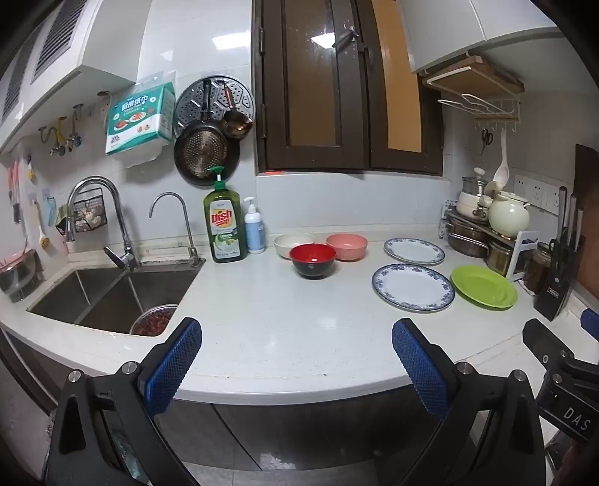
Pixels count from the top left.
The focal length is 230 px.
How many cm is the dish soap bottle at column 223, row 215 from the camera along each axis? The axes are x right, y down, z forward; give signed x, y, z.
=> [-21.0, -11.1, 63.2]
